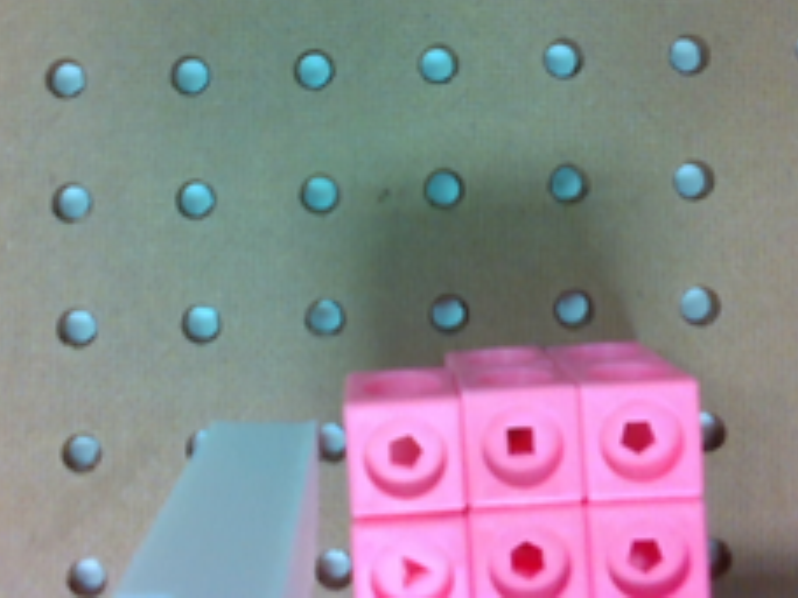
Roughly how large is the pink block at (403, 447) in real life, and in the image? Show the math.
Real span ≈ 2.4 cm
Edges: (400, 373), (407, 513)
Apparent span = √((407 − 400)² + (513 − 373)²) = 140 px
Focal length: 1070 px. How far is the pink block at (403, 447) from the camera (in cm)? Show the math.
Depth = focal length × real span / apparent span = 1070 × 2.4 / 140 = 18.3 cm
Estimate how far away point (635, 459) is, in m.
0.175
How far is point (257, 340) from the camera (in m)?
0.213
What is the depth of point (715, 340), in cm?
21.2
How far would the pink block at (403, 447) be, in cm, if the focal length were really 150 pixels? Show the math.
Depth = focal length × real span / apparent span = 150 × 2.4 / 140 = 2.6 cm
